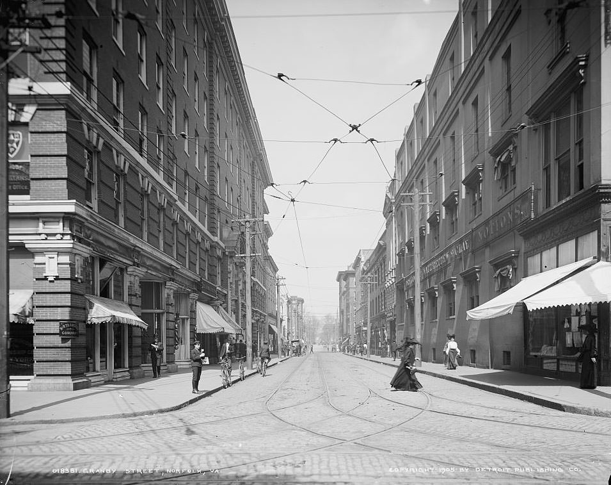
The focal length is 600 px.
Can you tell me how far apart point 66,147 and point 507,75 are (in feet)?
60.9

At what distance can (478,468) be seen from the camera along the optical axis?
7367 millimetres

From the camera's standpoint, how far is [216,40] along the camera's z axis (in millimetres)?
41438

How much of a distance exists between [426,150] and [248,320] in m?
19.2

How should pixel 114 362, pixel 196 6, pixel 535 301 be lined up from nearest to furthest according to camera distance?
1. pixel 535 301
2. pixel 114 362
3. pixel 196 6

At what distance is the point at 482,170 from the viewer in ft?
96.6

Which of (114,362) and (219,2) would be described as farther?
(219,2)

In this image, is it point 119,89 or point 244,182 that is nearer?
point 119,89

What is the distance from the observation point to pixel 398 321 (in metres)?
55.6

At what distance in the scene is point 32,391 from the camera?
1655 cm

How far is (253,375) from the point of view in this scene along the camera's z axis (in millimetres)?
30500

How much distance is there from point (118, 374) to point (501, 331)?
1577 cm

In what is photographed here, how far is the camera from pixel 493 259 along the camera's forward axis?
2670cm

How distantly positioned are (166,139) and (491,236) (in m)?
15.8

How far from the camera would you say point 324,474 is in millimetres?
7160

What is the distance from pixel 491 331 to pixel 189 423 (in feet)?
61.3

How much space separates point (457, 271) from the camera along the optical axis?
112 ft

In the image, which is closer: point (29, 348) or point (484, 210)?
point (29, 348)

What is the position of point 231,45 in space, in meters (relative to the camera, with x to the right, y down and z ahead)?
(-5.48, -14.49, 44.06)

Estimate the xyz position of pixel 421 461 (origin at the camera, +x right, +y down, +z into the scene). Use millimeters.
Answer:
(1505, 2843, 7758)

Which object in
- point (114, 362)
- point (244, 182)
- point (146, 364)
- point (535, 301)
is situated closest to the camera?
point (535, 301)

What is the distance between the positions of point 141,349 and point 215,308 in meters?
17.1

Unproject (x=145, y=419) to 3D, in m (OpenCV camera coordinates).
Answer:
(-3.39, 3.74, 12.64)
